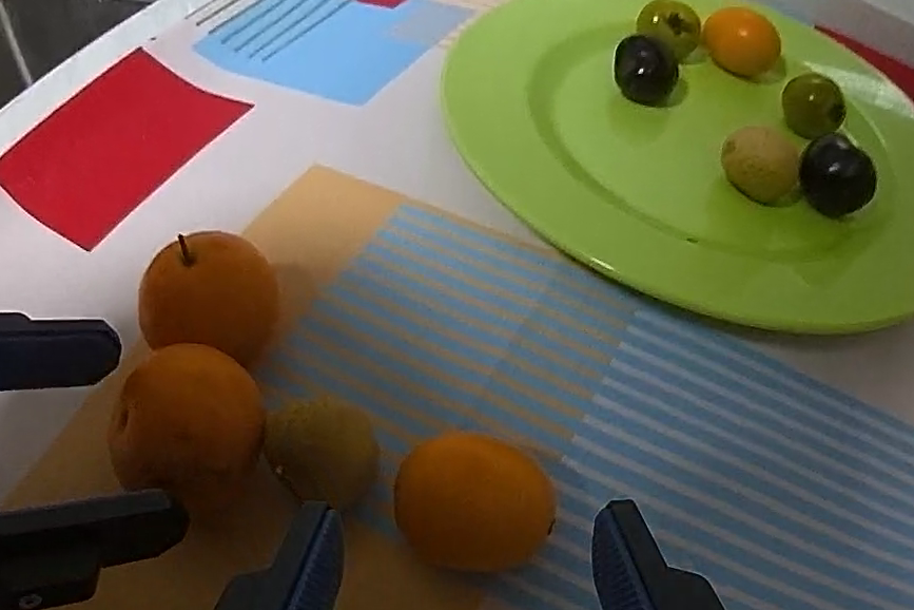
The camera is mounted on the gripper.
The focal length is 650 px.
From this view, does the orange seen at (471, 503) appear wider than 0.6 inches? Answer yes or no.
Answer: Yes.
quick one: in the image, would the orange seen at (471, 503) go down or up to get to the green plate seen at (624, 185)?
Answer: up
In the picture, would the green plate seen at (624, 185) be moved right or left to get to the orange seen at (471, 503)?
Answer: left
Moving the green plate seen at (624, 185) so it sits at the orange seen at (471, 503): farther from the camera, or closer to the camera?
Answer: closer
